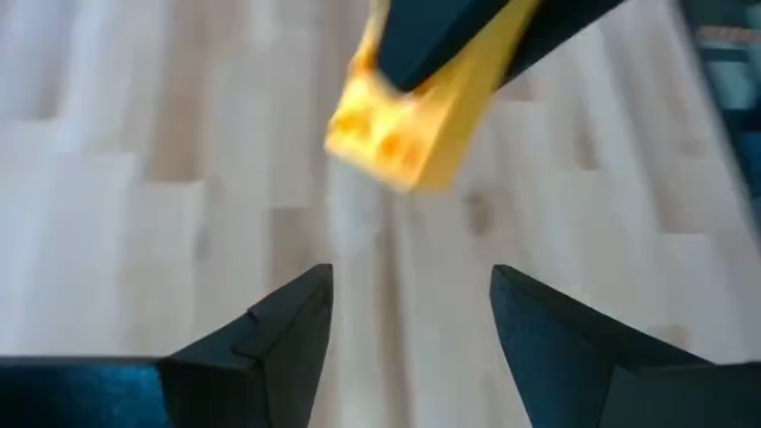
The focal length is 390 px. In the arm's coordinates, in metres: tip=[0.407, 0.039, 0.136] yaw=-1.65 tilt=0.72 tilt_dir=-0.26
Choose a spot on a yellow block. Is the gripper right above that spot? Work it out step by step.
Yellow block: pixel (400, 132)
Spot straight below the gripper: (363, 326)
Error right in the image ≈ -0.011 m (measured parallel to the ground, though from here the point appears right of the landing spot)
Error up in the image ≈ 0.032 m
Image right, in the arm's axes = (cos(yaw), sin(yaw)) = (cos(-1.65), sin(-1.65)) = (-0.079, -0.997)
Image up, in the arm's axes = (-sin(yaw), cos(yaw)) = (0.997, -0.079)
Move = error right × image right + error up × image up = -0.011 × (-0.079, -0.997) + 0.032 × (0.997, -0.079) = (0.033, 0.008) m
New position = tip + move = (0.407, 0.039) + (0.033, 0.008) = (0.440, 0.047) m
Distance to move = √(0.033² + 0.008²) = 0.034 m
Lined up (within 0.02 m)? 0.034 ≥ 0.02, so no
